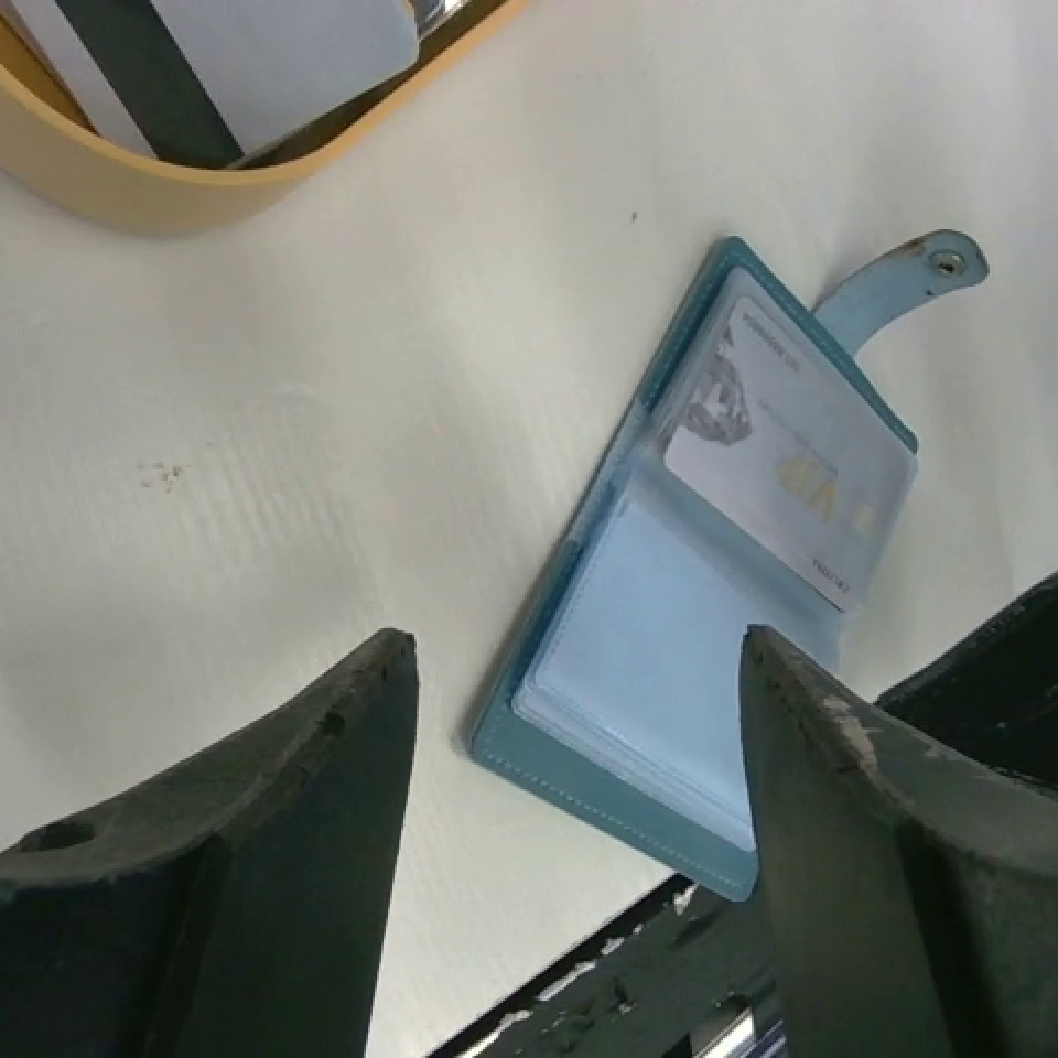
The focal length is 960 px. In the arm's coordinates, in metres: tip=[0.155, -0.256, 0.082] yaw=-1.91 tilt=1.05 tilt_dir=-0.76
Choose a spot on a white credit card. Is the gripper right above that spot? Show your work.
White credit card: pixel (783, 450)
Going straight down, the gripper lands at: (383, 627)
Offset right in the image ≈ 0.114 m
Offset up in the image ≈ 0.044 m
Image right, in the arm's axes = (cos(yaw), sin(yaw)) = (cos(-1.91), sin(-1.91)) = (-0.333, -0.943)
Image up, in the arm's axes = (-sin(yaw), cos(yaw)) = (0.943, -0.333)
Move = offset right × image right + offset up × image up = 0.114 × (-0.333, -0.943) + 0.044 × (0.943, -0.333) = (0.004, -0.122) m
Target = tip + move = (0.155, -0.256) + (0.004, -0.122) = (0.159, -0.378) m
Length of the move = √(0.004² + (-0.122)²) = 0.122 m
Lined up (within 0.02 m)? 0.122 ≥ 0.02, so no
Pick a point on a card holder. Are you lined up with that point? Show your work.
Card holder: pixel (739, 512)
Going straight down, the gripper lands at: (383, 627)
Offset right in the image ≈ 0.099 m
Offset up in the image ≈ 0.028 m
Image right, in the arm's axes = (cos(yaw), sin(yaw)) = (cos(-1.91), sin(-1.91)) = (-0.333, -0.943)
Image up, in the arm's axes = (-sin(yaw), cos(yaw)) = (0.943, -0.333)
Move = offset right × image right + offset up × image up = 0.099 × (-0.333, -0.943) + 0.028 × (0.943, -0.333) = (-0.007, -0.103) m
Target = tip + move = (0.155, -0.256) + (-0.007, -0.103) = (0.148, -0.359) m
Length of the move = √((-0.007)² + (-0.103)²) = 0.103 m
Lined up (within 0.02 m)? 0.103 ≥ 0.02, so no
